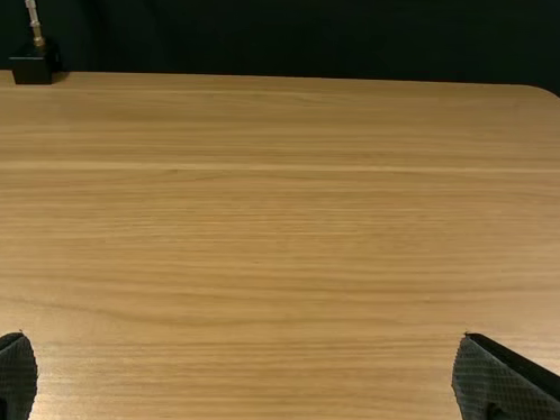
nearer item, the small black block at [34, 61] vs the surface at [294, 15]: the small black block at [34, 61]
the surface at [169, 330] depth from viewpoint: 26.4 cm
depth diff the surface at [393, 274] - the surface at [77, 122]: -13.2 cm
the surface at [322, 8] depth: 64.3 cm
